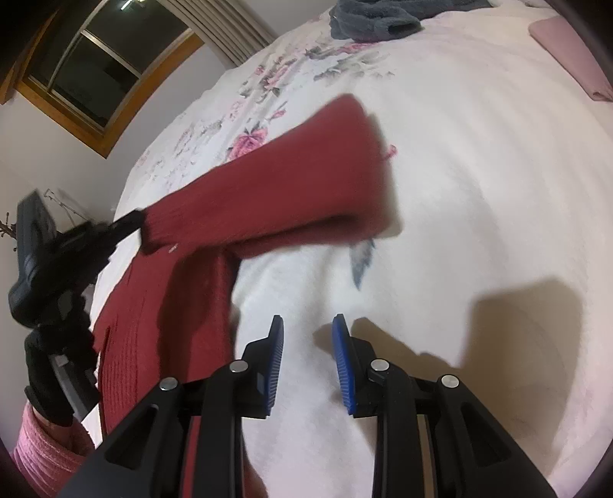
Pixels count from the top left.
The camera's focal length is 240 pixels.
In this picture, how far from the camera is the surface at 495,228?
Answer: The surface at 495,228 lies at roughly 0.112 meters from the camera.
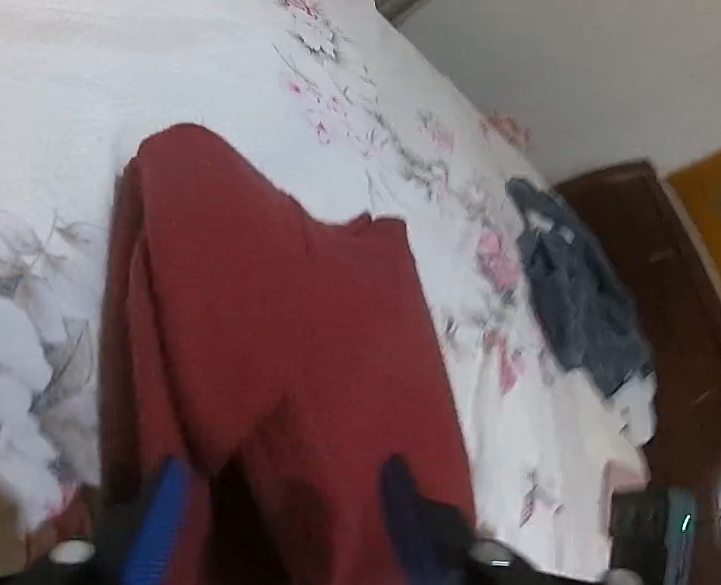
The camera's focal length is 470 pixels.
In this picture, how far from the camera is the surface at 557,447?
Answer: The surface at 557,447 lies at roughly 0.674 meters from the camera.
